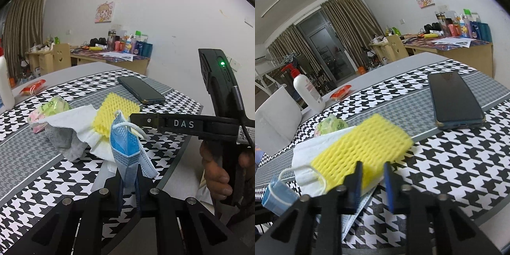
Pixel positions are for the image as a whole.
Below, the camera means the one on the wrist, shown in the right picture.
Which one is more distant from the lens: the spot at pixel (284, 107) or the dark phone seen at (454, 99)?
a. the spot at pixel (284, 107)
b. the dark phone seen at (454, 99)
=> a. the spot at pixel (284, 107)
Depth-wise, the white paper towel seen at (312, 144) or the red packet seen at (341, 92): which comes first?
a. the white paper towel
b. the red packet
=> a. the white paper towel
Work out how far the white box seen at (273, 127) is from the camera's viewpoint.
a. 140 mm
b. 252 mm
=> b. 252 mm
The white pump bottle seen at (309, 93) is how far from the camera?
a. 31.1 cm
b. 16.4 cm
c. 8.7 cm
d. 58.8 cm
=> a. 31.1 cm
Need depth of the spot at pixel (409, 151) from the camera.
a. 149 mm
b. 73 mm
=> a. 149 mm
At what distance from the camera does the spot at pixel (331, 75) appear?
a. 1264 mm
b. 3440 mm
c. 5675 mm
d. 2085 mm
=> b. 3440 mm
